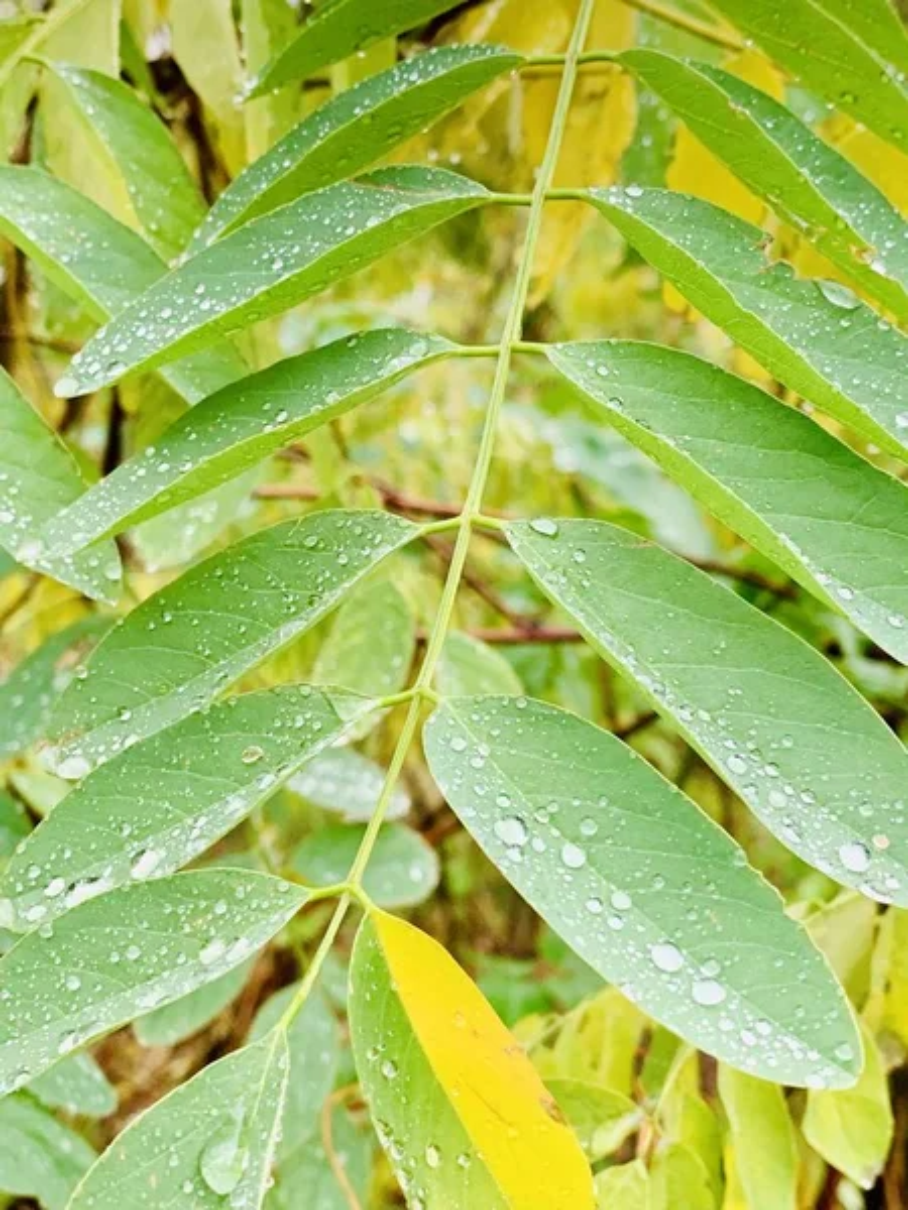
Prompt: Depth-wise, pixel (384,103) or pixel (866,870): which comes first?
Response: pixel (866,870)

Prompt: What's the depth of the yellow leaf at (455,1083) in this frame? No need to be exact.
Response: approx. 15 cm

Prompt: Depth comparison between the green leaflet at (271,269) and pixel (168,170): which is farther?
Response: pixel (168,170)

